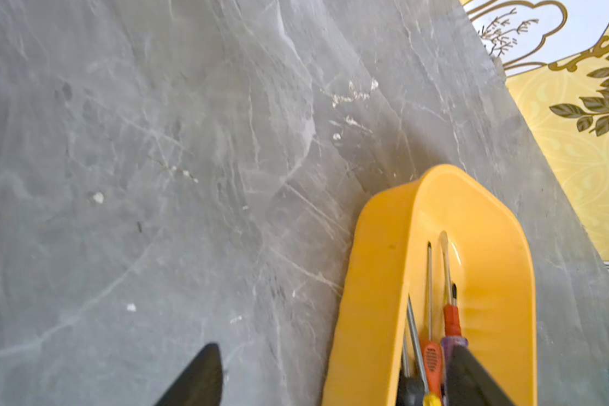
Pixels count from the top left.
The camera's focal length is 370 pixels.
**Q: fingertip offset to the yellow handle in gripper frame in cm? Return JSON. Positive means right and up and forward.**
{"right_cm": 6.8, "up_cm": -15.6, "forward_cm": 8.3}

